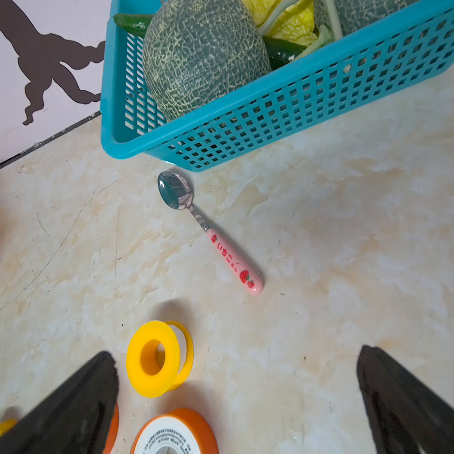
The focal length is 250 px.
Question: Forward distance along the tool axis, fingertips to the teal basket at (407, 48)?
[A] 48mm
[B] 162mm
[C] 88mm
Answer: [B] 162mm

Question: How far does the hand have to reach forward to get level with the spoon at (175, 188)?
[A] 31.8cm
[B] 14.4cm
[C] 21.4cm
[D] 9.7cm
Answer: [C] 21.4cm

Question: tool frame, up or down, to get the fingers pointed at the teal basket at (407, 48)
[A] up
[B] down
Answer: [A] up

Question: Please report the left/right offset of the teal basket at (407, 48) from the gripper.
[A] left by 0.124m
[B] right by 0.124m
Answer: [B] right by 0.124m

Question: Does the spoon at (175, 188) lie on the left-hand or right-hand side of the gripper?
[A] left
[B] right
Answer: [A] left

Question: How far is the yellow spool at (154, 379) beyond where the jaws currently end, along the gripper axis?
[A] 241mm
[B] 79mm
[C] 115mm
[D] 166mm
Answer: [B] 79mm

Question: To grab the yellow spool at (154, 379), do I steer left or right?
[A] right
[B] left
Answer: [B] left

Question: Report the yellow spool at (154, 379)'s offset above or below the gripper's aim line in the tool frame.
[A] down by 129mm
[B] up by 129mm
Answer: [A] down by 129mm

